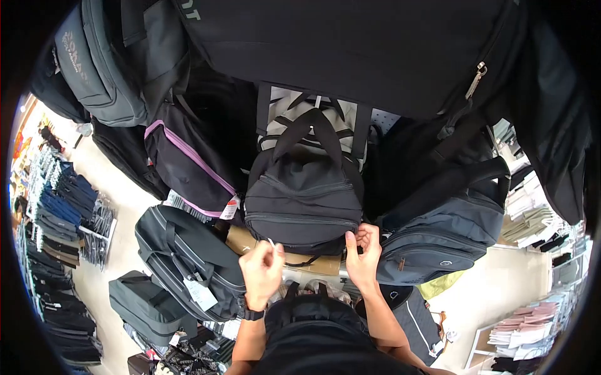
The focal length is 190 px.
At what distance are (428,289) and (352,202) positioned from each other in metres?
1.448

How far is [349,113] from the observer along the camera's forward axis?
0.339 m

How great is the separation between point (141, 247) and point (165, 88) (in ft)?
2.065

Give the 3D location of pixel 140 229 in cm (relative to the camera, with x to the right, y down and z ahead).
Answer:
(-63.5, 14.8, 52.7)

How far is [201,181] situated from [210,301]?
408mm

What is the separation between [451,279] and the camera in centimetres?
107.3

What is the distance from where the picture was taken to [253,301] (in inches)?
12.52

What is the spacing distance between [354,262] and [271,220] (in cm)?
19.2

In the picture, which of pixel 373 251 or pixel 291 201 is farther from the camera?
pixel 373 251

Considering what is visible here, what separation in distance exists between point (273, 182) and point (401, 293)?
0.719 meters

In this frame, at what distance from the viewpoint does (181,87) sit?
192 millimetres

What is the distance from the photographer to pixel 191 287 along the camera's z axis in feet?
1.584

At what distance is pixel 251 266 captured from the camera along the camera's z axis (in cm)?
31.4

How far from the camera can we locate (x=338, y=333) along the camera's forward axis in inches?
13.61

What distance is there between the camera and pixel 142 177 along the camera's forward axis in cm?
49.5

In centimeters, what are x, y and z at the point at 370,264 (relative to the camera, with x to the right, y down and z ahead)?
(13.4, 15.0, 35.8)

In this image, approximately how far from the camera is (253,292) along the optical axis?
319mm

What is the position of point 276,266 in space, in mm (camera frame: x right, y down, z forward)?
(-50, 135, 323)

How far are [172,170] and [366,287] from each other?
0.478 m
